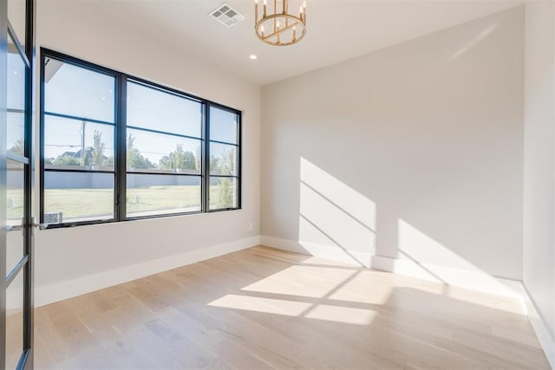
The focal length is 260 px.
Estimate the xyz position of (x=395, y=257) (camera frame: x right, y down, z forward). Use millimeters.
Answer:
(1601, 985, 3498)

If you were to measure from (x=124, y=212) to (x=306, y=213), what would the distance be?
8.76 feet

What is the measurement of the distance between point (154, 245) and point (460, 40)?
456 centimetres

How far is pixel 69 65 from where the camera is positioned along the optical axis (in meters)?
2.75

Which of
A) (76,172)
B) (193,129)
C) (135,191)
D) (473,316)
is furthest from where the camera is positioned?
(193,129)

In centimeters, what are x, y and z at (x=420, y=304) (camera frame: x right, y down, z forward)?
(144, 121, 261)

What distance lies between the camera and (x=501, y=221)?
2838mm

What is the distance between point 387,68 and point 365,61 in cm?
35

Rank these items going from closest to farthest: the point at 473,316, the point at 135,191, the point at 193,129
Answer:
1. the point at 473,316
2. the point at 135,191
3. the point at 193,129

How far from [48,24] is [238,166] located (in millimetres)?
2976

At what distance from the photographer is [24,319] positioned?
1.22 m

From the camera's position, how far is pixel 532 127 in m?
2.42

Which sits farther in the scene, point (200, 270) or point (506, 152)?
point (200, 270)

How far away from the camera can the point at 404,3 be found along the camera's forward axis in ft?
8.96

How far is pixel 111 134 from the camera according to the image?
3068 mm

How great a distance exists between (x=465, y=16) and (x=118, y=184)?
4457mm

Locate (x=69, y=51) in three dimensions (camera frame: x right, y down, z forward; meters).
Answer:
(-2.13, -1.37, 2.65)

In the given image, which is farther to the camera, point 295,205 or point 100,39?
point 295,205

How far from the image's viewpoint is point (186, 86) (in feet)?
12.3

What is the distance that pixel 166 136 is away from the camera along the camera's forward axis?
12.0ft

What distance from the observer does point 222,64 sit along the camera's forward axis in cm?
412

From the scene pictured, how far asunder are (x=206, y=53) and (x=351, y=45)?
81.0 inches

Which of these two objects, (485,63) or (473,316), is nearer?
(473,316)
